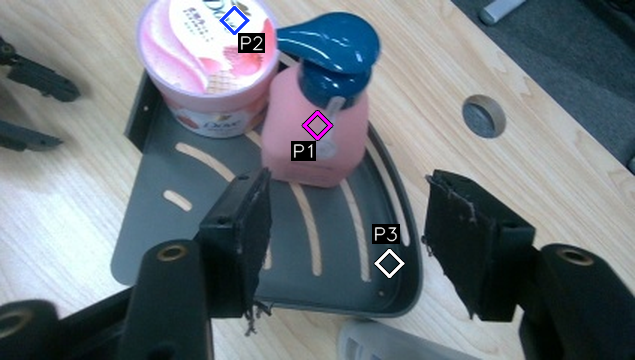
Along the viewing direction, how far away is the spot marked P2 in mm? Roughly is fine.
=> 228
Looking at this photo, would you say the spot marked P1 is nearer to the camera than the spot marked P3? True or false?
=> True.
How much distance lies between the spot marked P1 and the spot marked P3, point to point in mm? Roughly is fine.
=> 143
